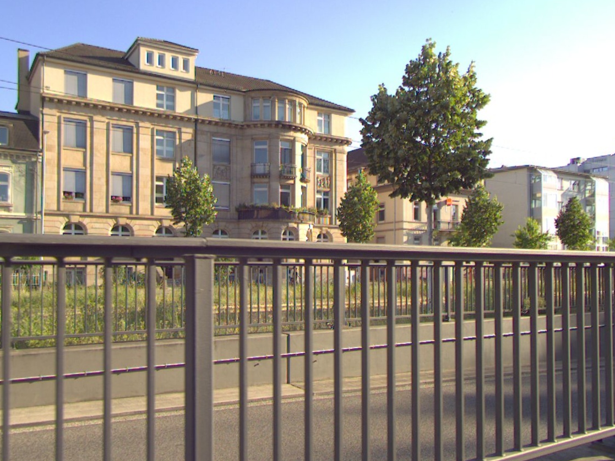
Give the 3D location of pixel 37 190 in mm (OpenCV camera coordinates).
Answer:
(-19473, -2833, 37635)

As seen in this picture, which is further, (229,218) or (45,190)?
(229,218)

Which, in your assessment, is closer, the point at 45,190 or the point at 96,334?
the point at 96,334

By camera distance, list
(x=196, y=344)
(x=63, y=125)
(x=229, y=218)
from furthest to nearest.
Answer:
(x=229, y=218), (x=63, y=125), (x=196, y=344)

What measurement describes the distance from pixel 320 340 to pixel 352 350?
2.35ft

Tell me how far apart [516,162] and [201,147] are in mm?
42853

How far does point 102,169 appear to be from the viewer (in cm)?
4050

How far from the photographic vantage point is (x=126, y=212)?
41244 millimetres

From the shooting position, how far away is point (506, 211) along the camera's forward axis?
235 feet

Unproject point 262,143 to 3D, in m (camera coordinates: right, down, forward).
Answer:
(-4.01, -7.24, 47.43)

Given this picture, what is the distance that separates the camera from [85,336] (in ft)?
24.6

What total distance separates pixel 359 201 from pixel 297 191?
2000 cm

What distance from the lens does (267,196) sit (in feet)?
153

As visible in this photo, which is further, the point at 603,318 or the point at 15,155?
the point at 15,155

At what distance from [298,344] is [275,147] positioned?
40.2 m

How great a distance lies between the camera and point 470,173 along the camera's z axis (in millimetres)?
11999

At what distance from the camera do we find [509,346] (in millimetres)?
10879

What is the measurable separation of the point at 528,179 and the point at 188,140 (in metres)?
45.3

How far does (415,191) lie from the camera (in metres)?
12.0

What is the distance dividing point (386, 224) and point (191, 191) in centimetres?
3828

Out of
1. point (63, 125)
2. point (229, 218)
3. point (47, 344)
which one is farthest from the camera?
point (229, 218)

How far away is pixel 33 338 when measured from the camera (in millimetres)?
6816

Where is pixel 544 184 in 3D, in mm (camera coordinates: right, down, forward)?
(28979, -5369, 70096)
